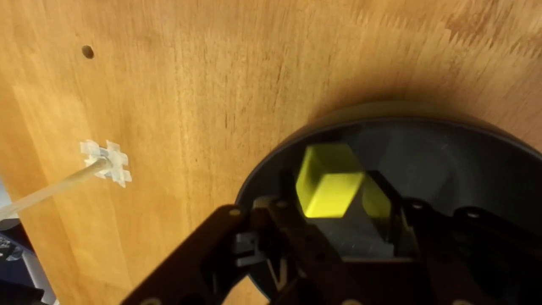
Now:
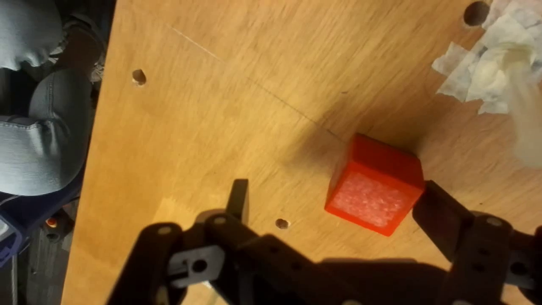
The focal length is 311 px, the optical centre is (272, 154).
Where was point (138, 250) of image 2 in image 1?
on the gripper
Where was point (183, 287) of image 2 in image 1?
on the gripper
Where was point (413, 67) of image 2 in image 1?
out of view
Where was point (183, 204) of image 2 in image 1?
[27, 83]
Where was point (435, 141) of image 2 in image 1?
out of view
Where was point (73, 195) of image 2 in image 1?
hidden
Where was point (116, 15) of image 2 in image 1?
out of view
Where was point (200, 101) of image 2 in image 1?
out of view
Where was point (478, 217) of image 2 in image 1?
on the gripper
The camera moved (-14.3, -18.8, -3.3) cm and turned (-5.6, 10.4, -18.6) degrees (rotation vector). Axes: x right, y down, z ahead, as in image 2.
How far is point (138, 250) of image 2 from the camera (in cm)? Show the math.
In image 1: it moves with the camera, so can't triangulate
Depth ≈ 9.7 cm
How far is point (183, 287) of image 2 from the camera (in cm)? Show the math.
In image 1: it moves with the camera, so can't triangulate
Depth ≈ 11.2 cm
